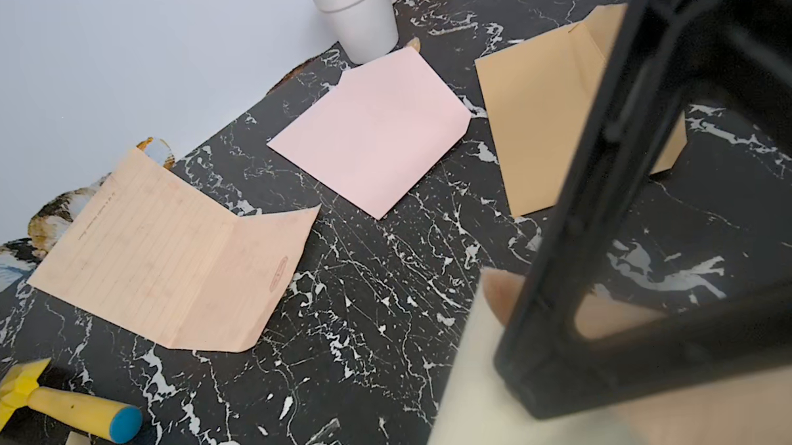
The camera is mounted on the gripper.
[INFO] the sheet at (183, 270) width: 0.170 meters.
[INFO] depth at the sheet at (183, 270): 0.393 meters.
